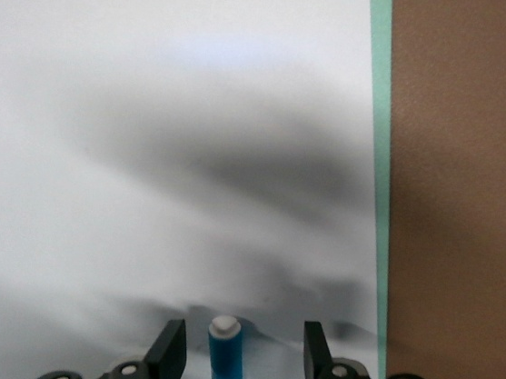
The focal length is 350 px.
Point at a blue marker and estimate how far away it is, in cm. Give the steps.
Position in the image: (224, 328)
Endpoints: (211, 372), (241, 372)
Apparent size = 241 − 211 = 30 px
Real size ≈ 1.4 cm
Distance from the camera = focal length × real size / apparent size = 350 × 1.4 / 30 = 16.3 cm
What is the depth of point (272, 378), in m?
0.179
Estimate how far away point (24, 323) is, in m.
0.180
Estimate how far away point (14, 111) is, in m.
0.152
